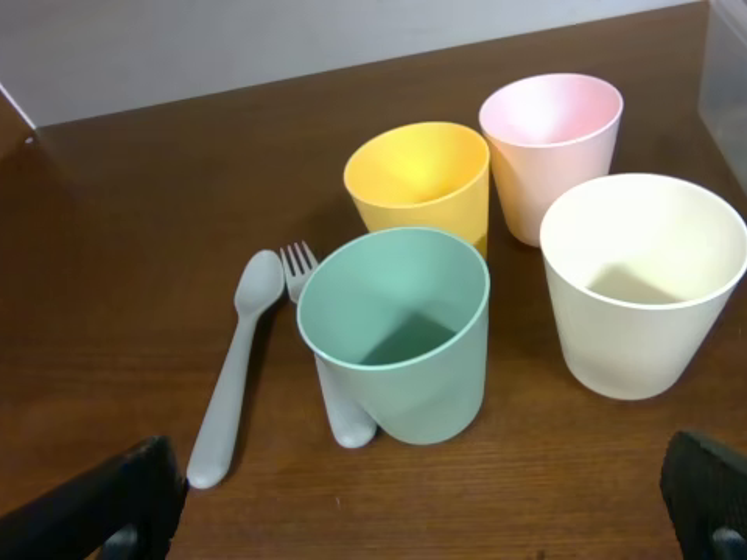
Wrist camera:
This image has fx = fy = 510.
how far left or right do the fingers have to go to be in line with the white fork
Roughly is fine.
0.04 m left.
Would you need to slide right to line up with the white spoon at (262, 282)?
No.
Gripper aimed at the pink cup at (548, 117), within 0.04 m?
No.
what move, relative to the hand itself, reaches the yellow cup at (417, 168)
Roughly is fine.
0.01 m left / 0.00 m up / 0.23 m forward.
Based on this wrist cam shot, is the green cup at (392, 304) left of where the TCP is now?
Yes.
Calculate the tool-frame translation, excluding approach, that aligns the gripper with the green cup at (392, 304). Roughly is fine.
0.02 m left / 0.05 m down.
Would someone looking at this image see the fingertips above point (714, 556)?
Yes.
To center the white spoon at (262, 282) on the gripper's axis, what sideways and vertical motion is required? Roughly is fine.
0.11 m left / 0.07 m down.
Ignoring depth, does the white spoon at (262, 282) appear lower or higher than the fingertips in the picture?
Higher.
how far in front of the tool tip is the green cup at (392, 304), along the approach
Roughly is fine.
0.15 m.
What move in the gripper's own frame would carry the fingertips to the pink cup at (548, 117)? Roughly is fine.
0.07 m right / 0.03 m up / 0.25 m forward.
